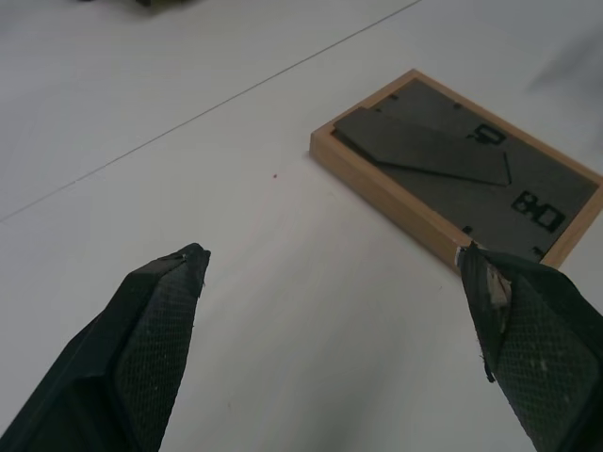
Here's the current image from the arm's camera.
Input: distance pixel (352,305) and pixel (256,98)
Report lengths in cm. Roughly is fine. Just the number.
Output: 18
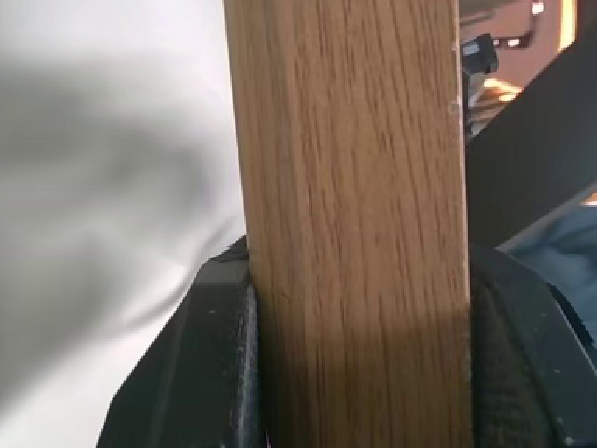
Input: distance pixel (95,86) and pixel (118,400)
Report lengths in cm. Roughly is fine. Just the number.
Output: 24
